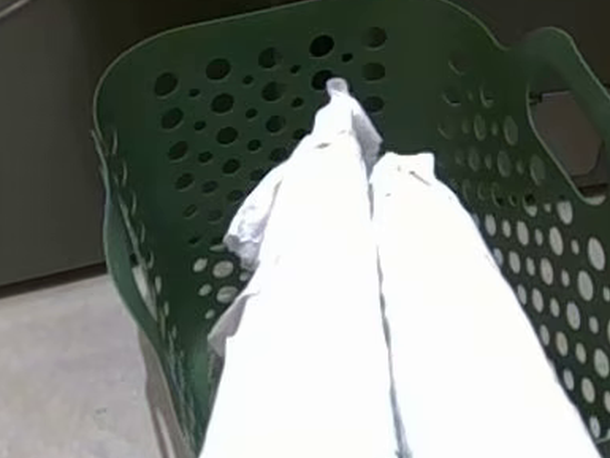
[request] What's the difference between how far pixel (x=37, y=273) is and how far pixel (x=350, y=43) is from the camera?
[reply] 174 mm
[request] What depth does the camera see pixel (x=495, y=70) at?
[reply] 705 mm
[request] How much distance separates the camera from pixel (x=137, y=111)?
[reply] 719 mm
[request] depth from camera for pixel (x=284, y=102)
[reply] 785 mm
